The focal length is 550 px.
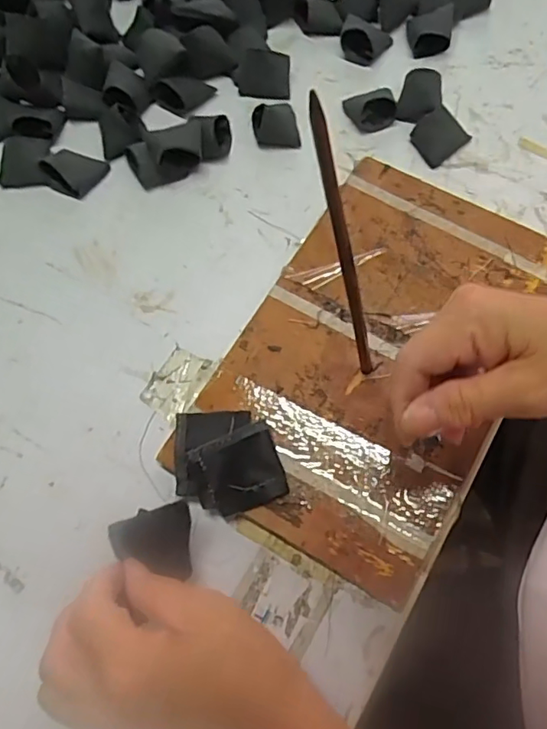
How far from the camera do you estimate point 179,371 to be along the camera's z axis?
1.312 feet

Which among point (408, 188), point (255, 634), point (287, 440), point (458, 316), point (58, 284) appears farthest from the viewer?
point (58, 284)

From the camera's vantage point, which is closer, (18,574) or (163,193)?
(18,574)

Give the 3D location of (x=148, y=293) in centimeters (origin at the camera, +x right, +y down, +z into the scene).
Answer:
(-8.7, -5.3, 42.5)

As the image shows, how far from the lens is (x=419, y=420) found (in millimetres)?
233

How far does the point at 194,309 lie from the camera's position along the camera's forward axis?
41.4 centimetres

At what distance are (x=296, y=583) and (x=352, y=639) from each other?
0.046m

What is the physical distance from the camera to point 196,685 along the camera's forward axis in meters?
0.230

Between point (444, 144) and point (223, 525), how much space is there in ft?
1.093

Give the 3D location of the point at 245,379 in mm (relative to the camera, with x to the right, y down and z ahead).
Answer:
(-15, 10, 375)

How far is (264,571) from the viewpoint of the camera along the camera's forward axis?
13.61 inches

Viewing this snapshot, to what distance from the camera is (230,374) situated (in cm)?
37.9

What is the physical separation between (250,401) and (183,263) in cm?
12.8

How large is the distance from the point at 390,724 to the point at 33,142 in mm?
767

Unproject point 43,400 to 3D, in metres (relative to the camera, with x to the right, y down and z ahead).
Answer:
(-0.153, 0.024, 0.410)

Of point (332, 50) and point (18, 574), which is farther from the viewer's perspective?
point (332, 50)

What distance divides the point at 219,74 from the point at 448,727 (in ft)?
2.644

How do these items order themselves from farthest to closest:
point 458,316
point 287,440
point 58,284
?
point 58,284
point 287,440
point 458,316

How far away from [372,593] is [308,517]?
0.192ft

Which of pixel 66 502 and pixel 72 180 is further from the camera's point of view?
pixel 72 180

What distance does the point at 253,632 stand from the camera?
0.843 feet

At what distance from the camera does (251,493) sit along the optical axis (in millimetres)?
344

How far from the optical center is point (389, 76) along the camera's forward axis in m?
0.456
